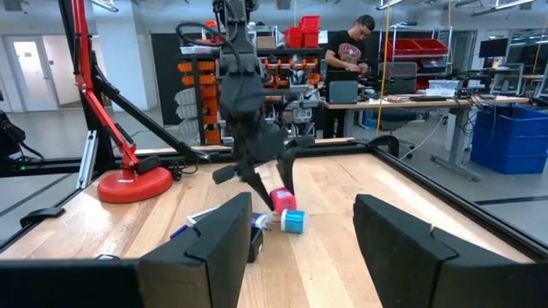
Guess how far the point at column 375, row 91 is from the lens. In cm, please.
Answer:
274.4
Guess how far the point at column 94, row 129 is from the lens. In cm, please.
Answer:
67.2
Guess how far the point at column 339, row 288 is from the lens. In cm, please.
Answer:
32.0
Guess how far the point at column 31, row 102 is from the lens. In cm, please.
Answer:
472.6
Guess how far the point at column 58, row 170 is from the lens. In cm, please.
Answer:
71.1
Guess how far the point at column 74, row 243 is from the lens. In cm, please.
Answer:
41.8
